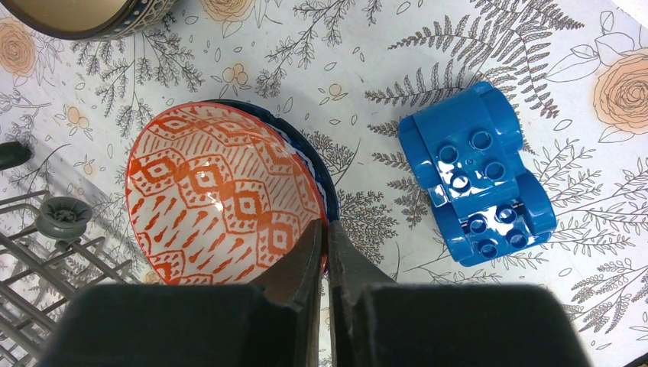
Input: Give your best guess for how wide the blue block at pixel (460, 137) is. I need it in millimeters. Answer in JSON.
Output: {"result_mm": 50}
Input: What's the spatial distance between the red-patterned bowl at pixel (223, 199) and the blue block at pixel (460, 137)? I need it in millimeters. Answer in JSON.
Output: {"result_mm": 130}
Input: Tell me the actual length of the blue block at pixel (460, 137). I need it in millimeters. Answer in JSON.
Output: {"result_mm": 92}
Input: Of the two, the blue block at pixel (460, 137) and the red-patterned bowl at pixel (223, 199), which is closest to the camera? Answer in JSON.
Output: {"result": "blue block"}
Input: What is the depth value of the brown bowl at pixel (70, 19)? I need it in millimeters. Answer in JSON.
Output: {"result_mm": 168}
